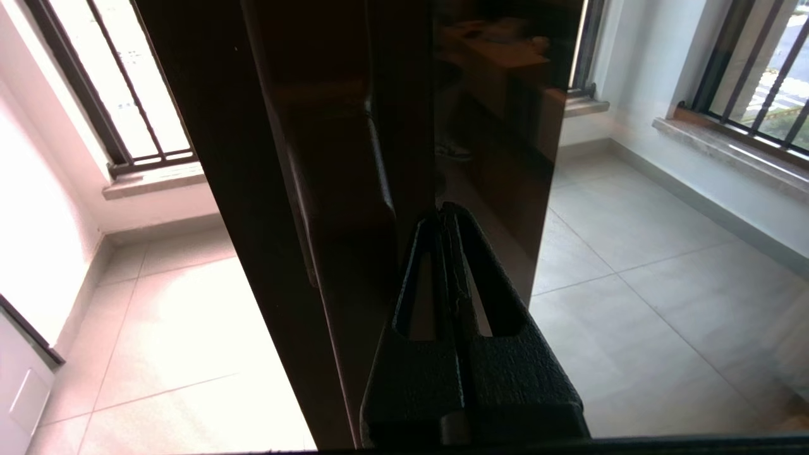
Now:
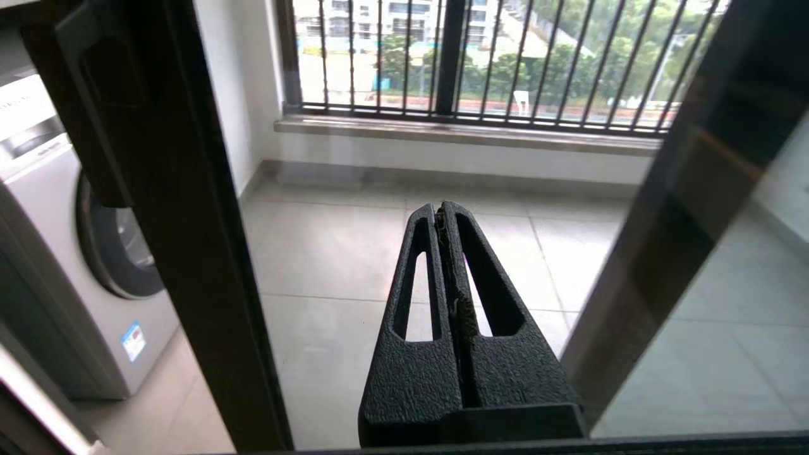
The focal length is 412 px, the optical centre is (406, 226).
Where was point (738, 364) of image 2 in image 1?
[639, 314]
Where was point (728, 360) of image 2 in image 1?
[630, 313]
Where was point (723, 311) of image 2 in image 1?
[616, 264]
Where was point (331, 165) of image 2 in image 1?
[191, 220]
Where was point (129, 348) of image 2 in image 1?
out of view
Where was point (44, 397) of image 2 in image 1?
out of view
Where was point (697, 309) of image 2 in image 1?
[593, 270]
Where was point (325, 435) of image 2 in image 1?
out of view
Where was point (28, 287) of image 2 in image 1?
out of view
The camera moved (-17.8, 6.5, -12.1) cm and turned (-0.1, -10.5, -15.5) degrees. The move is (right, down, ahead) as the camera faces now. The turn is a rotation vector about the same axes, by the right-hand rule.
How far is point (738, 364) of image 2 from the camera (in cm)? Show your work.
In image 1: (639, 314)
Lens distortion: small
Corrected for the turn = (639, 314) rotated by (0.1, 10.5, 15.5) degrees = (712, 402)
Disparity in y = 402 - 364 = 38 px
Pixels from centre = 402 - 226 = 176 px
Depth = (focal length × move down - pixels from centre × move ahead) / disparity = (412 × 6.5 - 176 × (-12.1)) / 38 = (2678 - (-2129.6)) / 38 = 4807.6 / 38 = 126.5 cm
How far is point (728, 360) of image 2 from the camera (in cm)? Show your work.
In image 1: (630, 313)
Lens distortion: small
Corrected for the turn = (630, 313) rotated by (0.1, 10.5, 15.5) degrees = (701, 397)
Disparity in y = 397 - 360 = 37 px
Pixels from centre = 397 - 226 = 171 px
Depth = (focal length × move down - pixels from centre × move ahead) / disparity = (412 × 6.5 - 171 × (-12.1)) / 37 = (2678 - (-2069.1)) / 37 = 4747.1 / 37 = 128.3 cm
